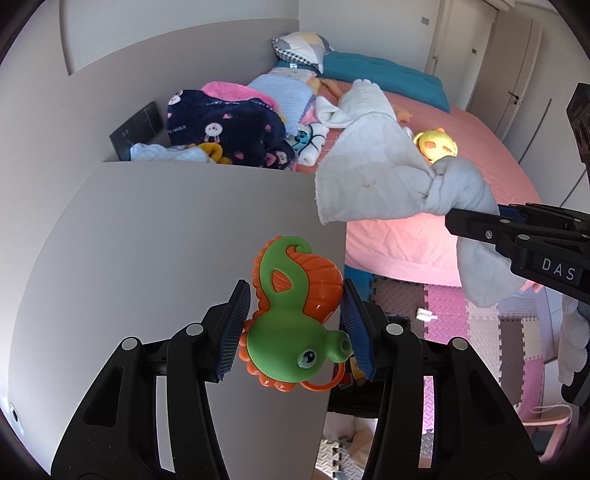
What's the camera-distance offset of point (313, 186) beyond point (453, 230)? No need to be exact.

Approximately 16cm

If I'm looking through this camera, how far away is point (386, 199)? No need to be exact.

Approximately 13cm

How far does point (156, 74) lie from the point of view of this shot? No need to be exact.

Approximately 40cm

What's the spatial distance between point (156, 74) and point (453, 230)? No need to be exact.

Approximately 68cm

